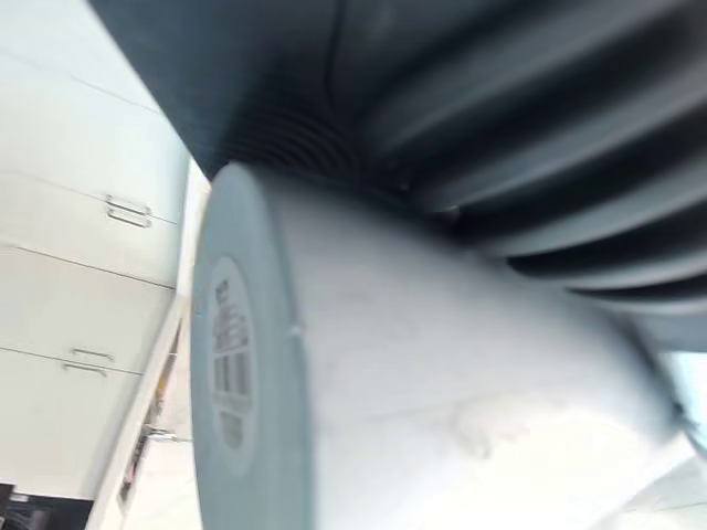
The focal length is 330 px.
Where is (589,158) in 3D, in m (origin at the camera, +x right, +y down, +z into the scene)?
(0.035, -0.018, 0.052)

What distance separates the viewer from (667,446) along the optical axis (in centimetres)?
7.1

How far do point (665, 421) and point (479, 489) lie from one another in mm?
51

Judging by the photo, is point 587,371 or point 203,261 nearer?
point 587,371

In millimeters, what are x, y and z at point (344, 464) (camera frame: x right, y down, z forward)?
(-3, 26, 46)

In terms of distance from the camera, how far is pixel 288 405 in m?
0.050

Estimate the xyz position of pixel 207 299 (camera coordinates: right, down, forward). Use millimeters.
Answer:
(-37, 6, 81)

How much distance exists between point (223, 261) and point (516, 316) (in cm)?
5.8

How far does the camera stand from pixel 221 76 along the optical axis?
2.22 inches

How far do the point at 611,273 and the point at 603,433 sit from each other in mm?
31

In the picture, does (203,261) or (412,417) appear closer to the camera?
(412,417)

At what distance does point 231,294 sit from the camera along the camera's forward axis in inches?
2.63

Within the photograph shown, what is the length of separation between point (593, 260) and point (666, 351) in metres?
0.030

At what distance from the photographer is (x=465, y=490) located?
0.051m

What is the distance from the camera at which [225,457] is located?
7.4 cm

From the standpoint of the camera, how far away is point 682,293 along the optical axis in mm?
60

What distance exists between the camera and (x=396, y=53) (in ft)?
0.154

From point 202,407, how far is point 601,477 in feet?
0.292

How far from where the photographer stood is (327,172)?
64mm

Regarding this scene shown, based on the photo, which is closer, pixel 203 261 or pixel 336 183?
pixel 336 183

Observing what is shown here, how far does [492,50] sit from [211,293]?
0.071 meters
